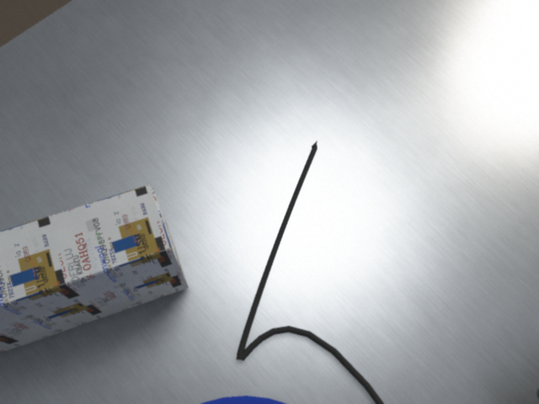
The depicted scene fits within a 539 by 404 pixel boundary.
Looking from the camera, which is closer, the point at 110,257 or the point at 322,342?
the point at 110,257

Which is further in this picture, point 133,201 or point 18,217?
point 18,217

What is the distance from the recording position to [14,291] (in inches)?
11.67

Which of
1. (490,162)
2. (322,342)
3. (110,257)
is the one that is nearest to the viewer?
(110,257)

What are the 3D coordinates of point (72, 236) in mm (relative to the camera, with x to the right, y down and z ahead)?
(-105, 18, 308)

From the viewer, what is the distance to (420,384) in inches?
14.99

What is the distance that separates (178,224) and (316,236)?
99 mm

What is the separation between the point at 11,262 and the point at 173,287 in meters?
0.110

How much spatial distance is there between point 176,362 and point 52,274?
0.117 metres

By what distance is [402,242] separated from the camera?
1.362 feet

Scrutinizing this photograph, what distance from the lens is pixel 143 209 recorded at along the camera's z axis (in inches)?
12.39

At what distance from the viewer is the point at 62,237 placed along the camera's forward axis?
0.308 meters

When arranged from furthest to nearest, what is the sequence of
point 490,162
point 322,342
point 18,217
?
1. point 490,162
2. point 18,217
3. point 322,342

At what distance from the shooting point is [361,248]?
41.2cm

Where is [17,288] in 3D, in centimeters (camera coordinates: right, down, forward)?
(-13.0, 4.4, 29.7)

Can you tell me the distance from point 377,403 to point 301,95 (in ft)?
0.768

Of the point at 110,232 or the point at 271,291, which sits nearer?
the point at 110,232

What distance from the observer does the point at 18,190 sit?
0.418 metres

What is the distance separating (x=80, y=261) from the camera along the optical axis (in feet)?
0.995

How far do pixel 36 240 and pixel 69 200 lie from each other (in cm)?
11.5

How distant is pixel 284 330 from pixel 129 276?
0.116 m

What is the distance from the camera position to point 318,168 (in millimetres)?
433

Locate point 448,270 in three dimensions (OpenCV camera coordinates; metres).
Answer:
(0.127, 0.049, 0.409)
